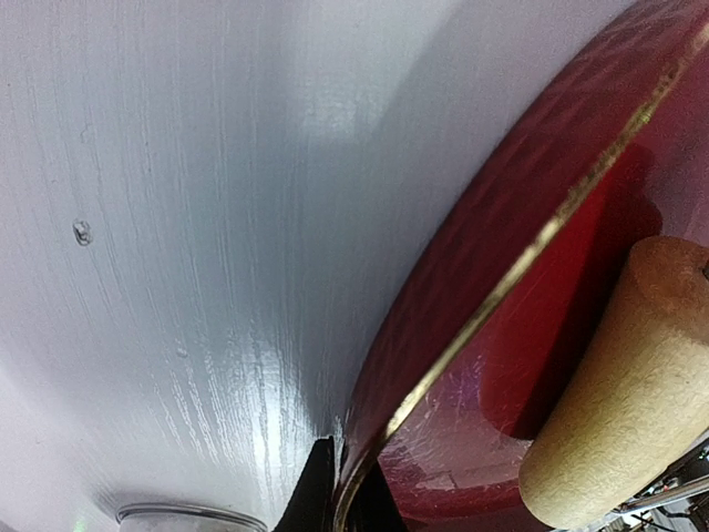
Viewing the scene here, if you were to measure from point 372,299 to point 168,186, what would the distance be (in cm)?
4.1

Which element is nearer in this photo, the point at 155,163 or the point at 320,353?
the point at 155,163

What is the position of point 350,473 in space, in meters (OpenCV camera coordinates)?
(0.001, 0.041, 0.065)

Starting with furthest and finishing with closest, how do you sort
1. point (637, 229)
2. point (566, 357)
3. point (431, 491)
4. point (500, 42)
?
point (431, 491) → point (566, 357) → point (637, 229) → point (500, 42)

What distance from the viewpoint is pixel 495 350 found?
8.4cm

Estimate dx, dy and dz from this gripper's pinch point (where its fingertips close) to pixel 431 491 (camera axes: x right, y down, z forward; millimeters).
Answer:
(33, 39, 32)

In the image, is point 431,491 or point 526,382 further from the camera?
point 431,491

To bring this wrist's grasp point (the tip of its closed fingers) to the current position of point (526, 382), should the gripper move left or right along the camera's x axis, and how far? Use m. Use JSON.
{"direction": "right", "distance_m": 0.051}

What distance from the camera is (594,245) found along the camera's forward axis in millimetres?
71

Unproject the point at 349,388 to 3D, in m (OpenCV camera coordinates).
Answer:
(0.001, 0.030, 0.084)

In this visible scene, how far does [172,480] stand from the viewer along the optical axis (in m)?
0.101

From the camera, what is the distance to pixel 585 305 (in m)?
0.081

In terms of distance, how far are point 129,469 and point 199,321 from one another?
77 millimetres

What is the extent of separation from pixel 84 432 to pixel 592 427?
13.6 cm

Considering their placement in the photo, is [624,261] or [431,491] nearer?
[624,261]

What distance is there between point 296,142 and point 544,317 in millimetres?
69

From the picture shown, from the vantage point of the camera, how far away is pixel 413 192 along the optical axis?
0.059 meters

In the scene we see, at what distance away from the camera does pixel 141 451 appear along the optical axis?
0.089 m

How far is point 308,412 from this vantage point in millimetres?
87

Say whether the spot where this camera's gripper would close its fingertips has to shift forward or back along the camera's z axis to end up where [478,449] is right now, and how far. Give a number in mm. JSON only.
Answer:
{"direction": "forward", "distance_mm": 18}

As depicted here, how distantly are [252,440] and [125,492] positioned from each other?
0.071 meters

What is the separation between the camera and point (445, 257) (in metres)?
0.058

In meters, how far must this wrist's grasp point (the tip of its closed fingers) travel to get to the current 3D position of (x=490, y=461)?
0.065

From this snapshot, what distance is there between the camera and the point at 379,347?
0.235ft

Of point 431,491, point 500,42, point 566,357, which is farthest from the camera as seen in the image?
point 431,491

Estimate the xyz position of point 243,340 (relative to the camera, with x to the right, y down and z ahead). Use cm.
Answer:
(-2.0, 1.6, 7.0)

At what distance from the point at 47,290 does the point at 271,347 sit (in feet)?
0.153
